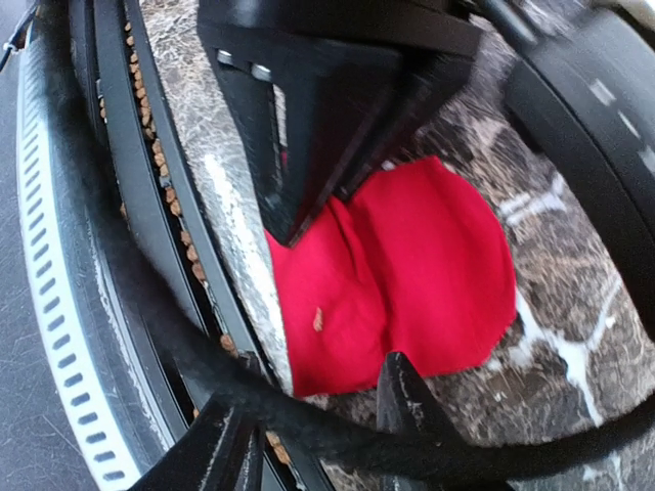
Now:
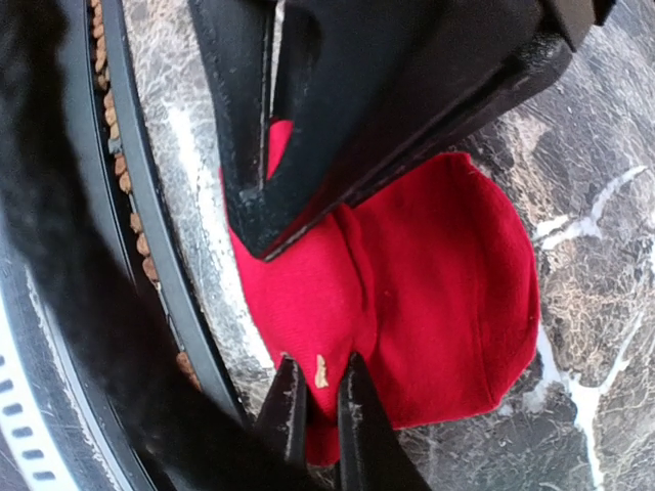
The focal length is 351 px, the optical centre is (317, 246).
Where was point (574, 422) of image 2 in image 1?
[567, 378]
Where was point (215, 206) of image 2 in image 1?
[245, 218]
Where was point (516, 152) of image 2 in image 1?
[475, 149]
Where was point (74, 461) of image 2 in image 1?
[132, 436]
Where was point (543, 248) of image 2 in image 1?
[509, 223]
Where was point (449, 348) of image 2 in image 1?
[432, 309]
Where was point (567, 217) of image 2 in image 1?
[529, 196]
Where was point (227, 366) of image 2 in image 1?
[260, 339]
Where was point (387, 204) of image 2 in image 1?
[370, 202]
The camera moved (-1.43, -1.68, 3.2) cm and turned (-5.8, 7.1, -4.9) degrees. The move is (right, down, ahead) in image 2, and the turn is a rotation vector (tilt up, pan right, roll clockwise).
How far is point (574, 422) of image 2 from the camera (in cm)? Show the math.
In image 1: (567, 378)
Lens distortion: too large to triangulate
Depth by eye ≈ 9.5 cm
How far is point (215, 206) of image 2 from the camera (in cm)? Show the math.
In image 1: (245, 218)
Lens distortion: small
Without the rotation = (245, 218) rotated by (5.8, -7.1, 4.9) degrees = (201, 172)
Parallax in y = 172 - 206 = -34 px
Pixels from centre = 172 - 246 = -74 px
Depth = (focal length × move down - pixels from centre × move ahead) / parallax = (351 × (-1.68) - (-74) × 3.2) / (-34) = (-589.68 - (-236.8)) / (-34) = -352.88 / (-34) = 10.4 cm
